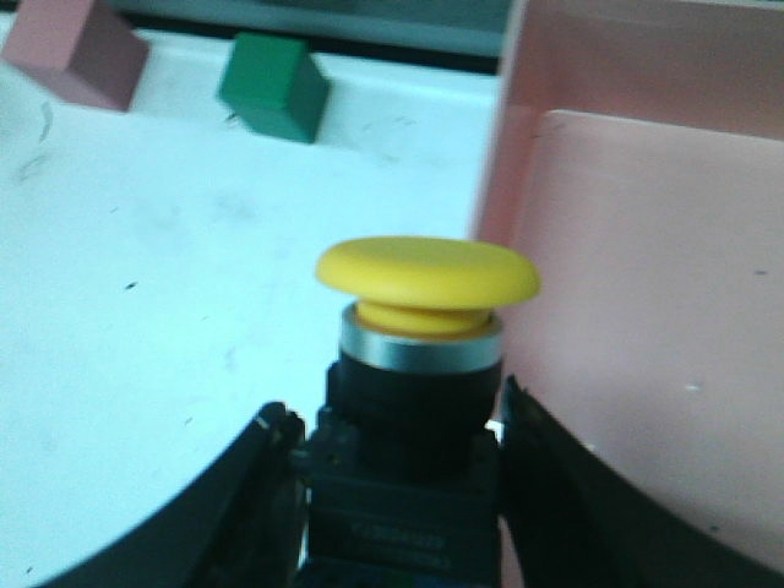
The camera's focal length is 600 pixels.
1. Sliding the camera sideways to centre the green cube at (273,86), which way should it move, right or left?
left
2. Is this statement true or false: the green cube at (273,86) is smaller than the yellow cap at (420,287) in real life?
false
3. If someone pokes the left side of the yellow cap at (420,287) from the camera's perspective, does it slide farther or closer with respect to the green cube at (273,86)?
farther
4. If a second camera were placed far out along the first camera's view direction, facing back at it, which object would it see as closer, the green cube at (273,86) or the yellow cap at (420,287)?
the green cube
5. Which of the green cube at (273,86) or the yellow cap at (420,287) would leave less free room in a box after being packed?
the green cube
